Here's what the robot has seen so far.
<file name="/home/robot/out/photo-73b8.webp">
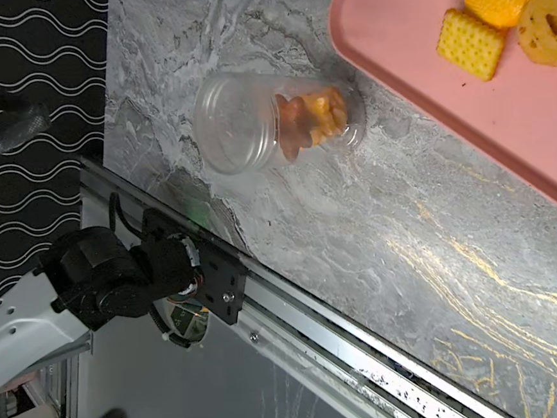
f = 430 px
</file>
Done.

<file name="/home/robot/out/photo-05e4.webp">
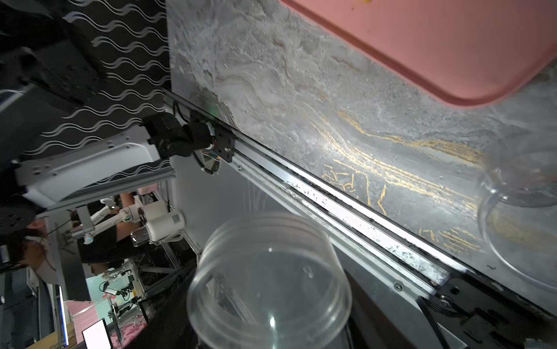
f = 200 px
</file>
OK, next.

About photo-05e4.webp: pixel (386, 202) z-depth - 10.2 inches
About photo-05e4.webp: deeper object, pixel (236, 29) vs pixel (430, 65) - pixel (236, 29)
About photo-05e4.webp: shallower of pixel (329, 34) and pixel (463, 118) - pixel (463, 118)
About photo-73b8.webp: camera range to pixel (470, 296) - 12.3 inches
